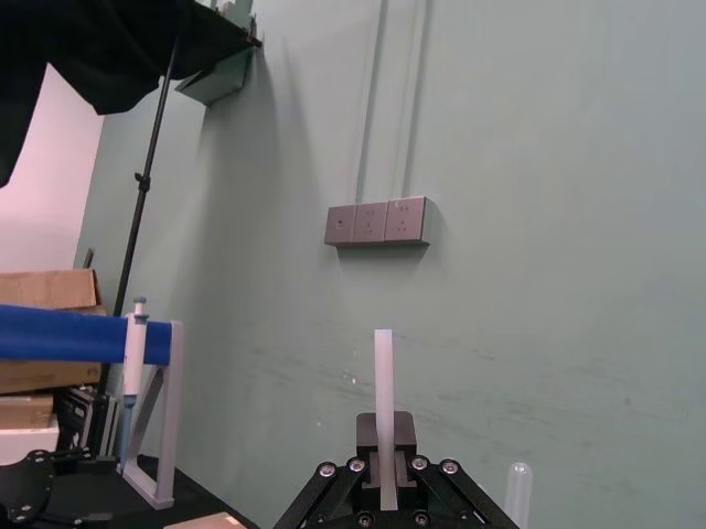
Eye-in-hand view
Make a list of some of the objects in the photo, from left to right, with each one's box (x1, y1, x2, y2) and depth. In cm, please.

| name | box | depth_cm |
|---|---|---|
| cardboard box | [0, 393, 53, 429] | 155.3 |
| black cloth | [0, 0, 250, 187] | 131.2 |
| cardboard box | [0, 269, 105, 395] | 167.5 |
| blue pipette stand | [0, 305, 183, 509] | 56.0 |
| black cloth | [47, 456, 258, 529] | 64.5 |
| white pipette | [120, 298, 148, 471] | 64.3 |
| wall power socket | [324, 196, 432, 247] | 87.4 |

